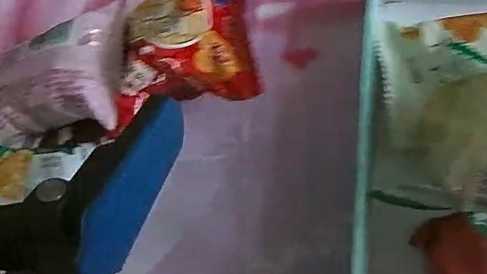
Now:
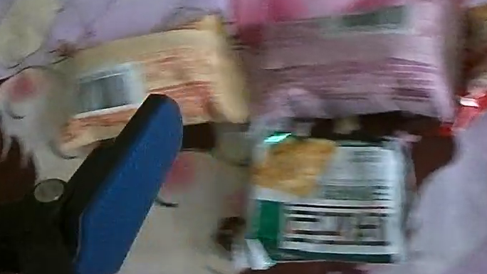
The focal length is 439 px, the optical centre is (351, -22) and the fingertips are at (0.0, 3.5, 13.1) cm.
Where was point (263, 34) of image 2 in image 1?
out of view
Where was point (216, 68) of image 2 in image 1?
out of view
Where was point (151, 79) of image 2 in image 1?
out of view
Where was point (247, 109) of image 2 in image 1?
out of view
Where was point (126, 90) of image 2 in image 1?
out of view
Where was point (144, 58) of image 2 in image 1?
out of view
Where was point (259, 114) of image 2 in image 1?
out of view
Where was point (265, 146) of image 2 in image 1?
out of view
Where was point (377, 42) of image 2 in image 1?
[48, 56]
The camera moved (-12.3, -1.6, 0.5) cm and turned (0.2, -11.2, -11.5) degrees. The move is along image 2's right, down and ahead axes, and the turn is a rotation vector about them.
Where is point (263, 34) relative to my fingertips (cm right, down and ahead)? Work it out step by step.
Same point in image 1: out of view, so can't triangulate
Depth ≈ 21.7 cm
Right of the camera = (x - centre x) · depth / focal length = (263 - 351) · 21.7 / 439 = -4.3 cm
Down from the camera = (y - centre y) · depth / focal length = (34 - (-22)) · 21.7 / 439 = 2.8 cm
Offset = (right, down, depth) - fingertips = (-4.3, 2.8, 21.7) - (0.0, 3.5, 13.1) = (-4.3, -0.7, 8.6) cm
Between the fingers? no
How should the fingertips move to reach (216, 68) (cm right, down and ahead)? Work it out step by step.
Same point in image 1: out of view, so can't triangulate
Depth ≈ 19.4 cm
Right of the camera ≈ -6.3 cm
Down from the camera ≈ 4.2 cm
Offset = (right, down, depth) - fingertips = (-6.3, 4.2, 19.4) - (0.0, 3.5, 13.1) = (-6.3, 0.7, 6.3) cm
Between the fingers? no
